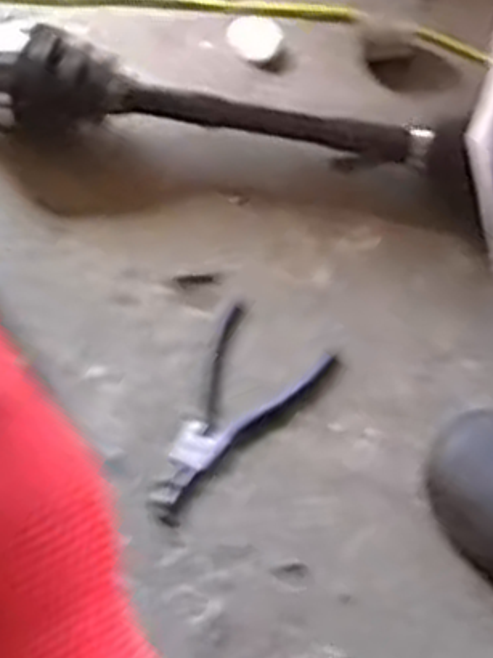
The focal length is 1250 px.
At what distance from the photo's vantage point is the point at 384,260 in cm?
93.1

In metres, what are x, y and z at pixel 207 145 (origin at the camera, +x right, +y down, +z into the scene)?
(-0.029, -0.140, 0.950)

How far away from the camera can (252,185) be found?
0.950 meters

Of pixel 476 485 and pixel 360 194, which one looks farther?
pixel 360 194

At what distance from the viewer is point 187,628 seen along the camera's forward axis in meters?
0.824

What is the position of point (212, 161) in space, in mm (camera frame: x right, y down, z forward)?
(-26, -128, 950)

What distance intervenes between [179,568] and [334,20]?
47.6 centimetres

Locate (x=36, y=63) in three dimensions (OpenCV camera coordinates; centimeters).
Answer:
(-15.7, -19.9, 93.9)

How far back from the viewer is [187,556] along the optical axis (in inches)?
33.45

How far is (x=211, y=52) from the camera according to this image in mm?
1039

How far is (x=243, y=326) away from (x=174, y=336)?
5.2 centimetres

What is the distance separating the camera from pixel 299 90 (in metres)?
1.019

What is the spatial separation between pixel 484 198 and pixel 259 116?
44.1cm

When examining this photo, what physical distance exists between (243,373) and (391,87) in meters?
0.276

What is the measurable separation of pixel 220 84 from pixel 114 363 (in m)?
0.270

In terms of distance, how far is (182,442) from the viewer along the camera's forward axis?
87.4 cm

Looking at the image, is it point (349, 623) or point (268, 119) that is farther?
point (268, 119)

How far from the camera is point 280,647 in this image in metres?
0.817

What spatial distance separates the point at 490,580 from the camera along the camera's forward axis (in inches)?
32.55

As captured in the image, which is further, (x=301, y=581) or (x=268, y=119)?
(x=268, y=119)

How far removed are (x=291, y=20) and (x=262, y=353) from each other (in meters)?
0.305
